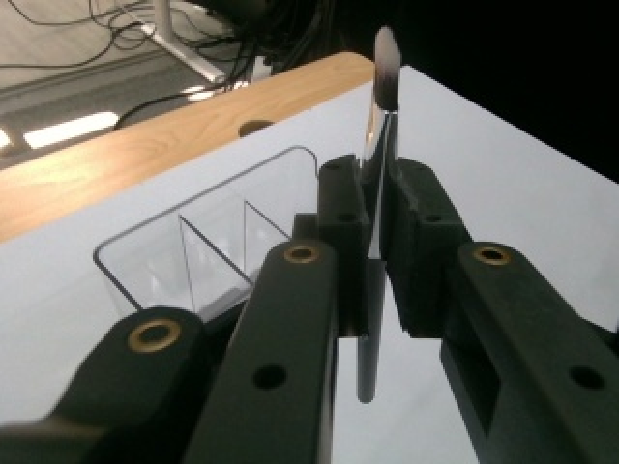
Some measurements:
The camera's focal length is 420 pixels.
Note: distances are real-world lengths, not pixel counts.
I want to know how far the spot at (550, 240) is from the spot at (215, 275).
That's roughly 302 mm.
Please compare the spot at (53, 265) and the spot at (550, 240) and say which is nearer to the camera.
the spot at (53, 265)
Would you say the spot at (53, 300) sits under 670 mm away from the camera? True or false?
true
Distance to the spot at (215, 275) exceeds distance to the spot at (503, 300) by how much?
By about 199 mm.
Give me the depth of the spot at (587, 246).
Looks like 372 mm.
